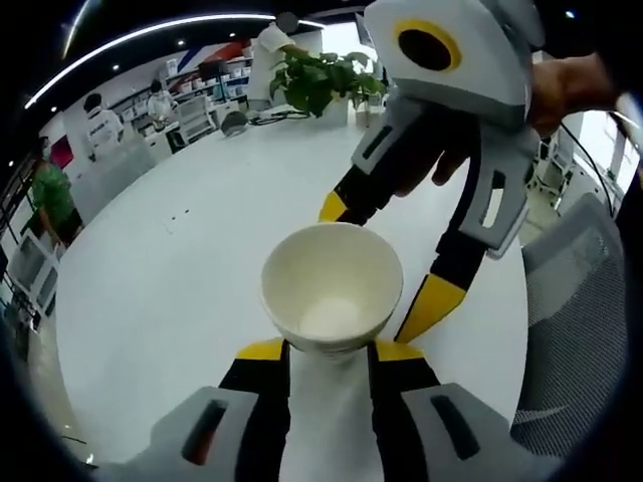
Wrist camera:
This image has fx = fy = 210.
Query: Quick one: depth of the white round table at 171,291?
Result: I'd say 23.1 centimetres.
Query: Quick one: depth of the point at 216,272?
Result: I'd say 25.4 centimetres.
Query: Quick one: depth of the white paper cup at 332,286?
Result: I'd say 12.7 centimetres.
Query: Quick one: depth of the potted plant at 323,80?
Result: I'd say 50.1 centimetres.
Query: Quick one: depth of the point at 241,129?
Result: I'd say 73.0 centimetres.
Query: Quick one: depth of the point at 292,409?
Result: I'd say 14.2 centimetres.
